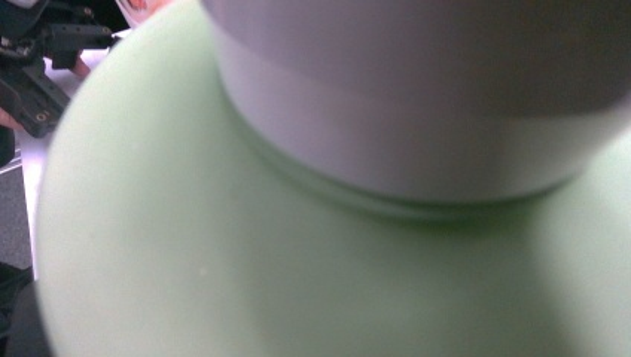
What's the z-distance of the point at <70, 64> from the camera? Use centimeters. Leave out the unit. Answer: 28.6
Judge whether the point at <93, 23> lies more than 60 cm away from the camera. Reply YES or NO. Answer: NO
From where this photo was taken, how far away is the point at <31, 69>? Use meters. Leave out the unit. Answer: 0.233
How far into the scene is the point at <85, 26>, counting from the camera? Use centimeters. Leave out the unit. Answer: 27.8
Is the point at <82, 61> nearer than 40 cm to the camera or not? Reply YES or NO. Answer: YES
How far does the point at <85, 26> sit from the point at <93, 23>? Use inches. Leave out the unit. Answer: 0.5
